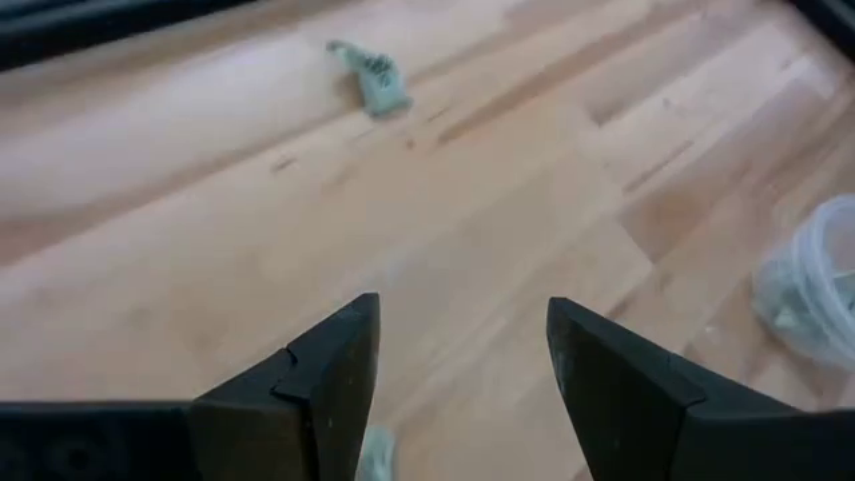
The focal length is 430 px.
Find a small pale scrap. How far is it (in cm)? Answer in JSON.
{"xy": [388, 99], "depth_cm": 25.9}
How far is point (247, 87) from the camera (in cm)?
24.5
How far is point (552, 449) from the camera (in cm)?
21.1
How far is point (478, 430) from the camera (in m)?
0.205
